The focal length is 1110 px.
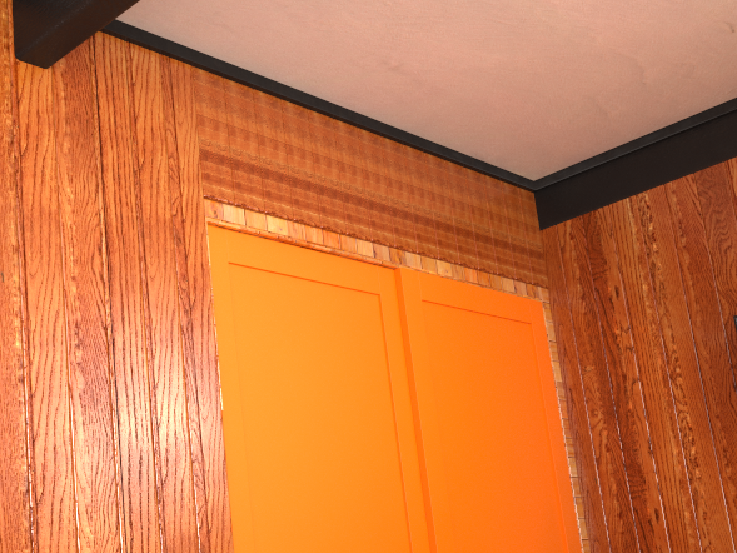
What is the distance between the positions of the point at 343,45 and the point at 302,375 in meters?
0.99

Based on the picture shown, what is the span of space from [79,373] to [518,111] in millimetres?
1932

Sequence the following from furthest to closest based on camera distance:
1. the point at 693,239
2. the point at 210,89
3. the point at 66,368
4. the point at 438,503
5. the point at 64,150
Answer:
the point at 693,239
the point at 438,503
the point at 210,89
the point at 64,150
the point at 66,368

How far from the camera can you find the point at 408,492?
3493mm

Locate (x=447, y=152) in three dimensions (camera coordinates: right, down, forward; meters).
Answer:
(0.29, -0.45, 4.12)

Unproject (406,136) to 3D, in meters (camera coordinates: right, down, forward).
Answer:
(0.13, -0.49, 3.94)

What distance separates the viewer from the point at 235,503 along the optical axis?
2943 mm

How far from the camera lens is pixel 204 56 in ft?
10.8

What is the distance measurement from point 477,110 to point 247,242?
1047mm

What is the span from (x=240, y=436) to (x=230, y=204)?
67 cm

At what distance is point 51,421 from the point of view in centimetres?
255

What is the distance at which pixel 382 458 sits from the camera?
3.46 metres

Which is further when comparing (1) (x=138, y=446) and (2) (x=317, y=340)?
(2) (x=317, y=340)

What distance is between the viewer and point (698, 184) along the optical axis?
4.08 meters

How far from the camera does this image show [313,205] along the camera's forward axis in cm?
349

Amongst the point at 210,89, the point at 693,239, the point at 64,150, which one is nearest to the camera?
the point at 64,150

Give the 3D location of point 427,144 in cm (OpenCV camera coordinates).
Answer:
(21, -47, 403)

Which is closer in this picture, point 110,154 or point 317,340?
point 110,154

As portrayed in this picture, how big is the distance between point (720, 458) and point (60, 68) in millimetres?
2528

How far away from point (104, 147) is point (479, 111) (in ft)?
4.78

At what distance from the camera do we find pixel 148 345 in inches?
111

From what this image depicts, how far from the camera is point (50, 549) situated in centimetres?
244
